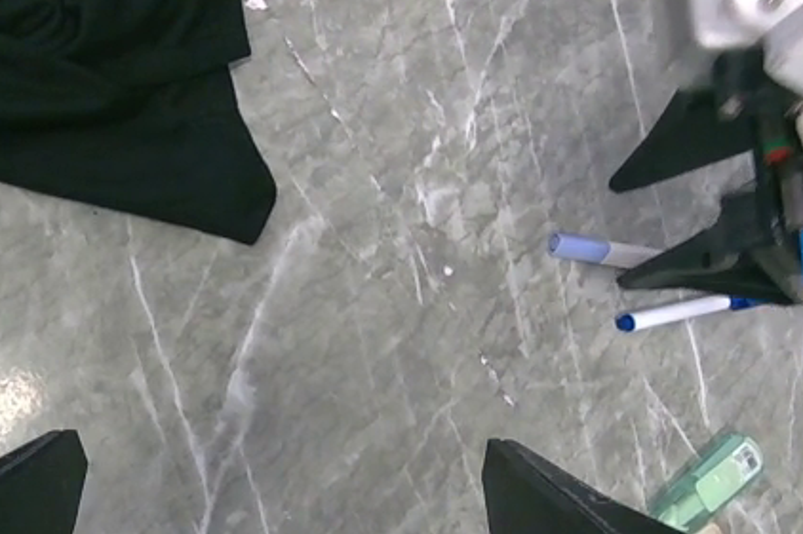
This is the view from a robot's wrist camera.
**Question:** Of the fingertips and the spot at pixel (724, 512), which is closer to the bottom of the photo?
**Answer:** The spot at pixel (724, 512)

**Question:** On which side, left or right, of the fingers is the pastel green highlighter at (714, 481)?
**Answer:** Right

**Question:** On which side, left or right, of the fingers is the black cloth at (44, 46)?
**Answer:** Left

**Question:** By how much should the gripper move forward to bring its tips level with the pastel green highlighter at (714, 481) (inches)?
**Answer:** 4.8 in

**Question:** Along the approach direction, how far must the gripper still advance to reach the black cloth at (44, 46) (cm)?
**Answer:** 19.7 cm

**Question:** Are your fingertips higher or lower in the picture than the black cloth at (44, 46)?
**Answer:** Lower

